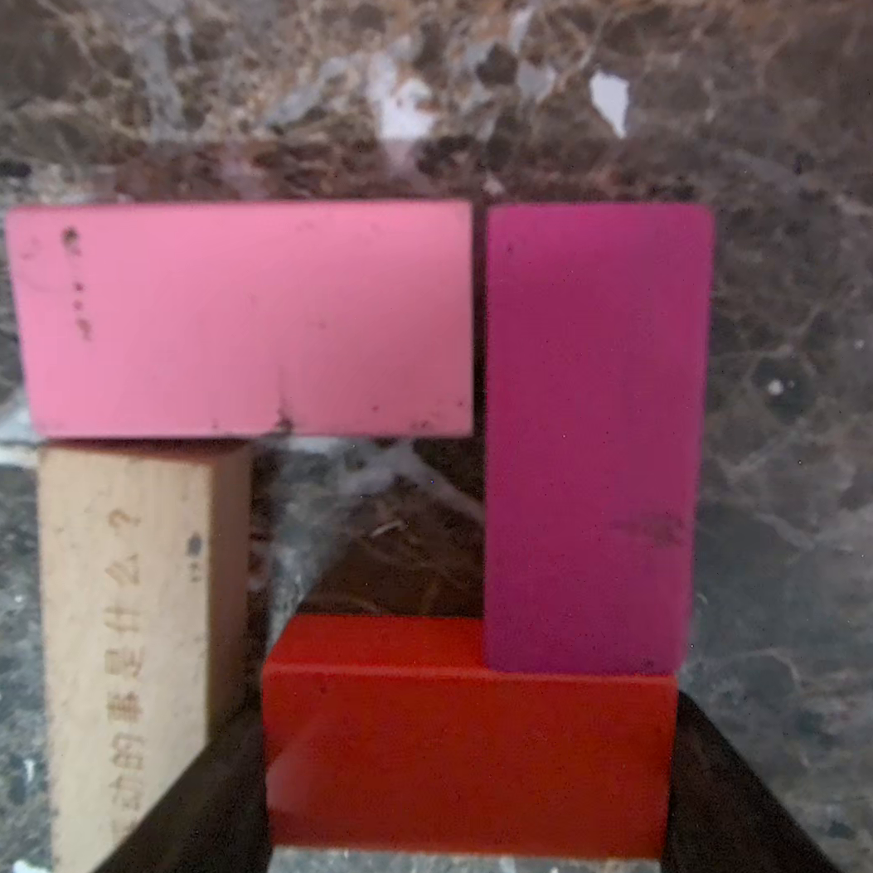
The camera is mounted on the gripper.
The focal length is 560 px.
What's the lateral misalignment of the tan block near x=130, y=646 relative to the jaws, in inches? Leave out the unit. Use signs: + is left. 1.9
Along the viewing direction, how far away is the tan block near x=130, y=646, in inches? Leave out the unit. 3.2
vertical gripper-frame offset to the tan block near x=130, y=646, in inches? Leave out the unit. Use signs: + is up. 0.8
